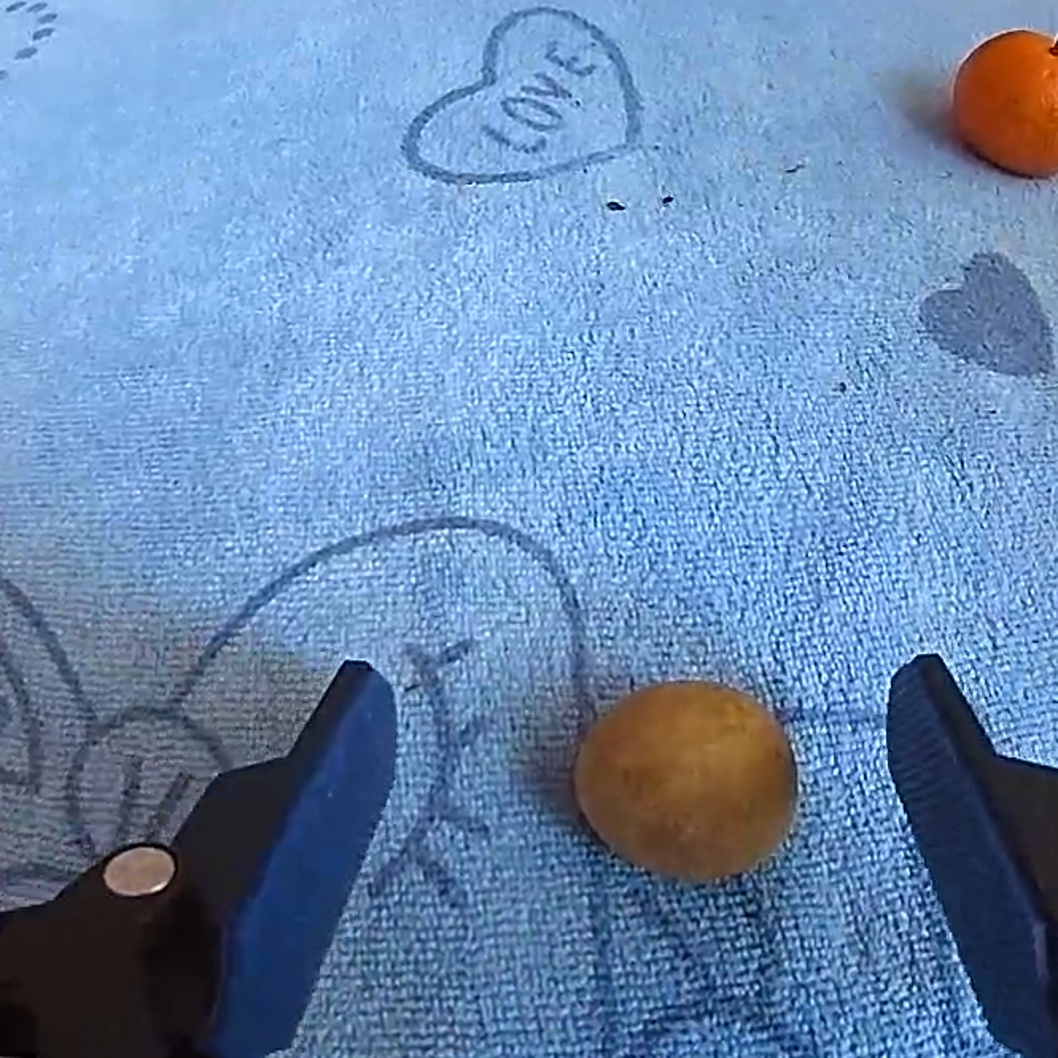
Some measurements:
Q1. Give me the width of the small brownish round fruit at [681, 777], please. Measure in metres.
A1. 0.028 metres

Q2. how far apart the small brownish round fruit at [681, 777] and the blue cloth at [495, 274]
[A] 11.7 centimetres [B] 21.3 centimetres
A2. A

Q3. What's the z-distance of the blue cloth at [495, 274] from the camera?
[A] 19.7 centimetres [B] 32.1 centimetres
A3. A

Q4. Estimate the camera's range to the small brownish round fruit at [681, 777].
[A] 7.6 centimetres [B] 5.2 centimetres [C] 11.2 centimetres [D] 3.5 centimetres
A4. C

